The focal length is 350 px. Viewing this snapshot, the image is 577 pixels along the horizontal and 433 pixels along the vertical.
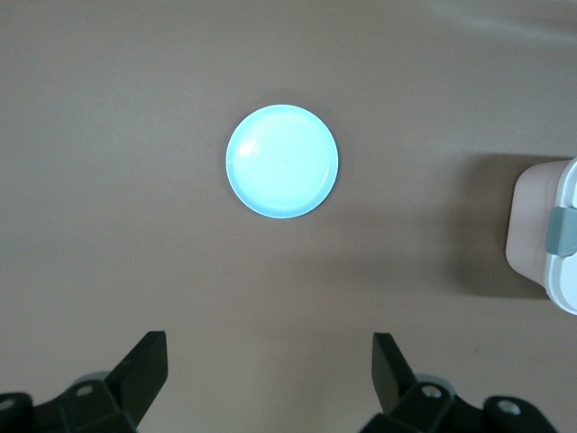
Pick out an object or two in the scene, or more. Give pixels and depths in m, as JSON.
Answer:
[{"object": "blue plate", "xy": [282, 162], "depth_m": 0.588}]

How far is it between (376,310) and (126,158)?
0.512 m

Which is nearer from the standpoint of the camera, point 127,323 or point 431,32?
point 431,32

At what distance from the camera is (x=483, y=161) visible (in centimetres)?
60.3

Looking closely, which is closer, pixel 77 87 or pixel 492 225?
pixel 77 87

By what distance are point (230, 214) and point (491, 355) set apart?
55.5 cm

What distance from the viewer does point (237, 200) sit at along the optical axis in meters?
0.602

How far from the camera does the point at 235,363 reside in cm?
64.4

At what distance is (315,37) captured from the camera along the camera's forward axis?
568 mm

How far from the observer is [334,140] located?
574mm

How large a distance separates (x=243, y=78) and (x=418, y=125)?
0.304 metres

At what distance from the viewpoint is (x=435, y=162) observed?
0.601 m

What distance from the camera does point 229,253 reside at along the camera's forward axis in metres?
0.614

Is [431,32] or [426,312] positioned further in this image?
[426,312]

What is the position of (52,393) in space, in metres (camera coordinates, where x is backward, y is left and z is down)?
(-0.642, 0.442, 0.321)

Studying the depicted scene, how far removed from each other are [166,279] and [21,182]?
29.3cm

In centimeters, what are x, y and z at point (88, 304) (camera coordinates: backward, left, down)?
(-62.1, 36.3, 15.0)

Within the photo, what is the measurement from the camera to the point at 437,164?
1.974 feet
